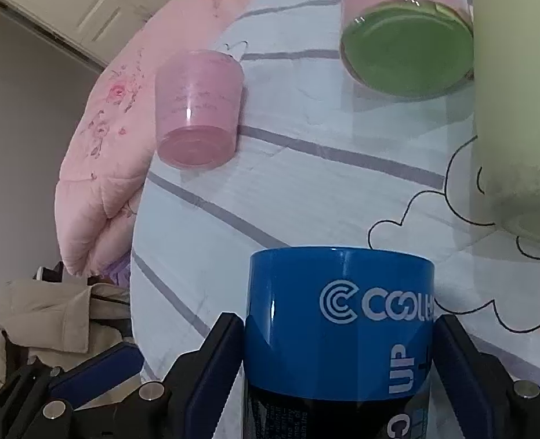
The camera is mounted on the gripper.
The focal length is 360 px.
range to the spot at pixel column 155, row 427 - 6.7 centimetres
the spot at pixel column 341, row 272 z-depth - 9.0 centimetres
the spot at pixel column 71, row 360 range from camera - 63.2 centimetres
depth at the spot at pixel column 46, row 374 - 14.6 centimetres
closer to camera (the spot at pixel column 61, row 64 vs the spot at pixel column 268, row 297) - The spot at pixel column 268, row 297
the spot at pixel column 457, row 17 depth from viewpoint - 11.5 centimetres
